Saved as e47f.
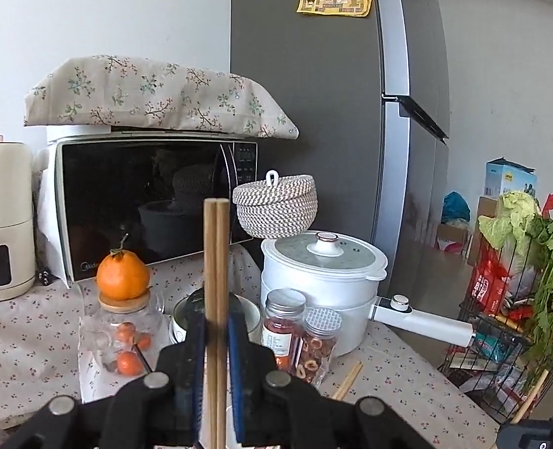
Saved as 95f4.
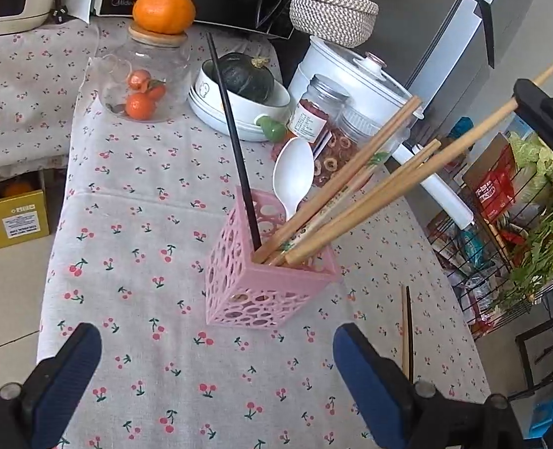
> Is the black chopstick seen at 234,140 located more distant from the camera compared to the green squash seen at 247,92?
no
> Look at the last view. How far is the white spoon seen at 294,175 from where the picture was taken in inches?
9 inches
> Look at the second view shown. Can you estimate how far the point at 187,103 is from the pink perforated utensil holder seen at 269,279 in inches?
15 inches
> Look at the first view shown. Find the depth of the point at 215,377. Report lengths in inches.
4 inches
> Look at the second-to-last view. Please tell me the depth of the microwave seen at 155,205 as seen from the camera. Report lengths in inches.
21 inches
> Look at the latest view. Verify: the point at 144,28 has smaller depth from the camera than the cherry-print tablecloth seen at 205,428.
no
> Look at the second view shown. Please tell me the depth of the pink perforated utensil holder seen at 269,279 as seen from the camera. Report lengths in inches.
8 inches
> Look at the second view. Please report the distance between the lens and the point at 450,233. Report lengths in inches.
27 inches
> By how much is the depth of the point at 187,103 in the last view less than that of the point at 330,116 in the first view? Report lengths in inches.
12 inches
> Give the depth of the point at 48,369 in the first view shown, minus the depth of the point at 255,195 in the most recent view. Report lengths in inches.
7 inches
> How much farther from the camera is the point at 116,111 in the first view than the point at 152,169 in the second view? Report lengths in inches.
3 inches
